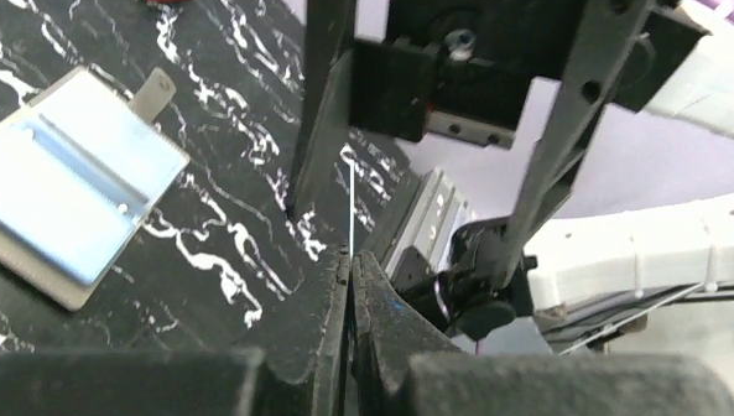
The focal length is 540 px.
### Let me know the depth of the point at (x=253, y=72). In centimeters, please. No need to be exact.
About 55 cm.

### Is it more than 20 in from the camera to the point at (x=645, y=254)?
No.

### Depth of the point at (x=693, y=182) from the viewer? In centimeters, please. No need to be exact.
About 67 cm.

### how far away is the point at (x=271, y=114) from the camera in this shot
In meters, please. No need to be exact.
About 0.54 m.

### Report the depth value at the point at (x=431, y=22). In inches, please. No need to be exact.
About 9 in.

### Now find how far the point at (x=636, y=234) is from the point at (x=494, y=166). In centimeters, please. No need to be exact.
About 33 cm.

